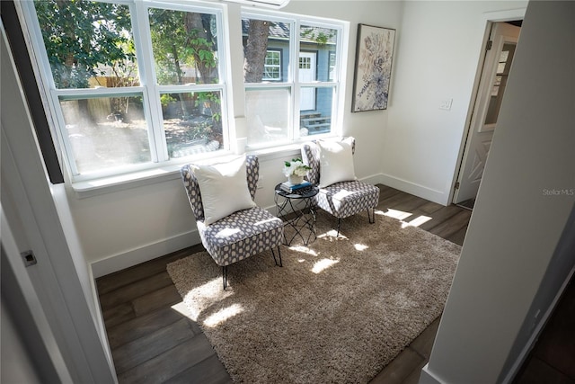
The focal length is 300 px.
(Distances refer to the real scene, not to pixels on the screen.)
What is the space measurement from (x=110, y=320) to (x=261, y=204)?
5.62 ft

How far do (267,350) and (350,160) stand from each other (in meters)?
2.18

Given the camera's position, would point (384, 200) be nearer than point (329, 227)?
No

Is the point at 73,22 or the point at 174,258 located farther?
the point at 174,258

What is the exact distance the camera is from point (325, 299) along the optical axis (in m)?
2.20

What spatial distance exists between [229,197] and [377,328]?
1476 millimetres

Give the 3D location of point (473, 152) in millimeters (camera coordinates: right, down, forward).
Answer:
(2257, -481, 3600)

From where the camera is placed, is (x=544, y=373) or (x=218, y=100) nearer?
(x=544, y=373)

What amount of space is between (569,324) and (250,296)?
231cm

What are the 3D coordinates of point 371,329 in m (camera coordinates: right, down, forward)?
(0.55, 0.91, 1.95)

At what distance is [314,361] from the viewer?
1748mm

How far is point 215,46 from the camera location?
2.64m

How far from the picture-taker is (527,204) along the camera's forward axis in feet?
3.53

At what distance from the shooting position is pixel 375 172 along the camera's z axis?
4.45 meters

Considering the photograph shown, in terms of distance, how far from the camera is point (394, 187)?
434cm

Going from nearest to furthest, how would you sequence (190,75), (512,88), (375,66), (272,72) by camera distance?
(512,88) → (190,75) → (272,72) → (375,66)

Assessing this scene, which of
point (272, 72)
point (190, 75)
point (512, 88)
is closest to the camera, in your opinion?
point (512, 88)

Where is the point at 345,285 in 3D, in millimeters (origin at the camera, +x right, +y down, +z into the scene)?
(460, 742, 2350)

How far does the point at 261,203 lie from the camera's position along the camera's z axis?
3264 mm

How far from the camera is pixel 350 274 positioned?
2471mm

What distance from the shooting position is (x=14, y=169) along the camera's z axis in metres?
1.02

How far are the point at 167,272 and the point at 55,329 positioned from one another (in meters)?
1.29

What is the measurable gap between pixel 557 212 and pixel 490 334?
616 millimetres
